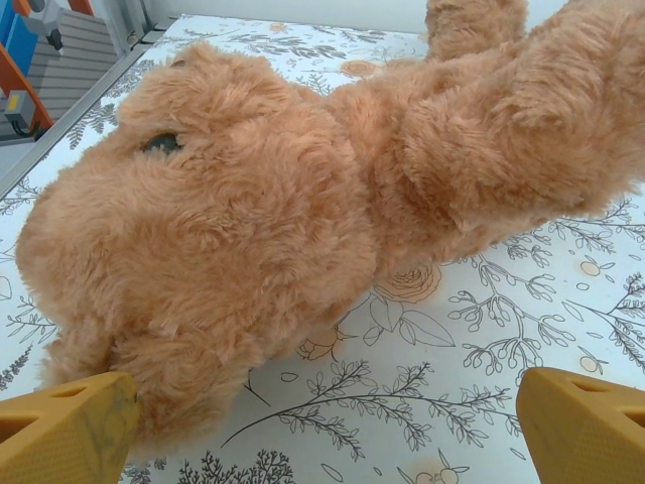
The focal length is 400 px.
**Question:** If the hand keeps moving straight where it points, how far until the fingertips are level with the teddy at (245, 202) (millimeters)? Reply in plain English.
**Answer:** The approach depth from the fingertips to the teddy at (245, 202) is about 34 millimeters.

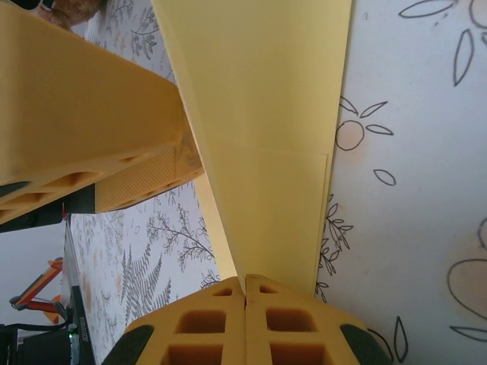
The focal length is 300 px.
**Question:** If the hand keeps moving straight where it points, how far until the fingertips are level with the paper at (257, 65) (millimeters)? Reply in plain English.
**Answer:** The approach depth from the fingertips to the paper at (257, 65) is about 25 millimeters.

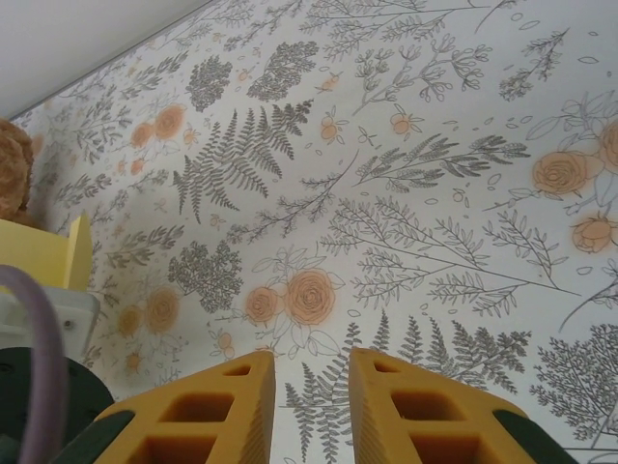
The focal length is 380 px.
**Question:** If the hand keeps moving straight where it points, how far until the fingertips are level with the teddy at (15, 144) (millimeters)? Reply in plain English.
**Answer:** The approach depth from the fingertips to the teddy at (15, 144) is about 316 millimeters.

